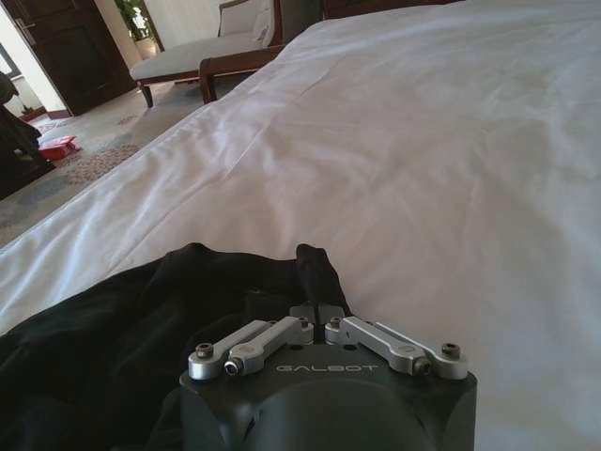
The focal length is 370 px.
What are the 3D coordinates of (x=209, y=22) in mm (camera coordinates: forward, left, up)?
(3545, 844, 2002)

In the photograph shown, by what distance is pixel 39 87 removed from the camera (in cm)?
405.0

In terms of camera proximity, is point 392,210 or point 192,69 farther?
point 192,69

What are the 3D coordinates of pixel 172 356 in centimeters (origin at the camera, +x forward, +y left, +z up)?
(24.1, 8.2, -8.5)

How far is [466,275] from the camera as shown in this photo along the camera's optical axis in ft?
0.928

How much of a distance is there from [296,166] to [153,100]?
3.851m

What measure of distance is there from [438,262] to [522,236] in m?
0.074

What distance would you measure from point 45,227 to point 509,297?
59.7 cm

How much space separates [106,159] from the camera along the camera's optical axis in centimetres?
269.8

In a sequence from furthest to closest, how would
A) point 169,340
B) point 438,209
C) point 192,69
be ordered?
point 192,69 > point 438,209 > point 169,340

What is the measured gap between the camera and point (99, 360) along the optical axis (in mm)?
236

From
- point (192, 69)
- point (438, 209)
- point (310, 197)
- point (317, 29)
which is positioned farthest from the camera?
point (192, 69)

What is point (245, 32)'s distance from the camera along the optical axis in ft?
10.693

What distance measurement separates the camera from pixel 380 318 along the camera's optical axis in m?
0.271

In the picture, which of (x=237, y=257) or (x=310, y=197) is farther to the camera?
(x=310, y=197)

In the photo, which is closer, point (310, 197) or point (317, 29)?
point (310, 197)

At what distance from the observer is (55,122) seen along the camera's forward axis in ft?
13.399

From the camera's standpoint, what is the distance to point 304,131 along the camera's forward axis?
559 millimetres

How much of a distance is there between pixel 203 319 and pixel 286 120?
41.1cm

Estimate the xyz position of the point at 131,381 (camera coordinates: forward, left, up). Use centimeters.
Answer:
(21.6, 9.8, -9.1)

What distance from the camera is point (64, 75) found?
394.7cm

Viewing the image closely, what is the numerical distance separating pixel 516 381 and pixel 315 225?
0.216 meters

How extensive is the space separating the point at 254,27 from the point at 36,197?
2207 millimetres
